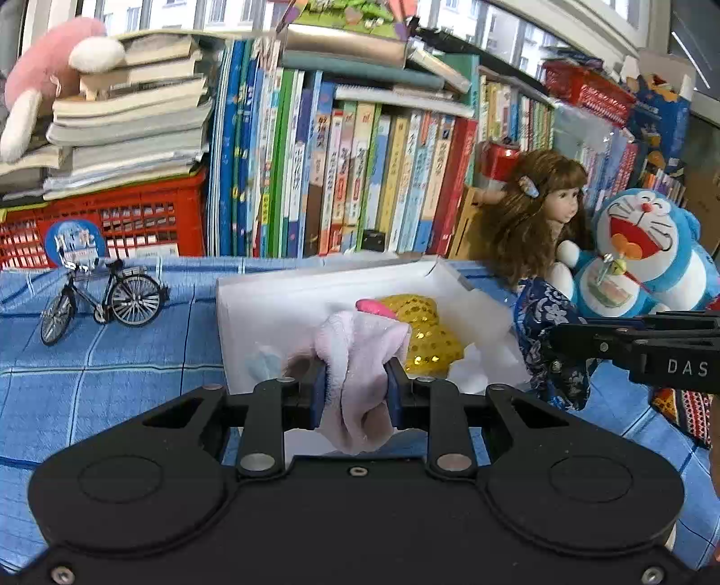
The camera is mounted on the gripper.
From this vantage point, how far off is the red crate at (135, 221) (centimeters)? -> It's 33.3 cm away.
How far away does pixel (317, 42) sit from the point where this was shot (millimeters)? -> About 333 mm from the camera.
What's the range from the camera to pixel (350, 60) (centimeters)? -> I'd estimate 34.9 cm.
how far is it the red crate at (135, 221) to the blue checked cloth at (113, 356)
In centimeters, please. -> About 16.4 cm.
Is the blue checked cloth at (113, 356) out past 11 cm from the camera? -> Yes
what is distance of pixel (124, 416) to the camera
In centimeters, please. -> Pixel (124, 416) sits about 21.7 cm away.
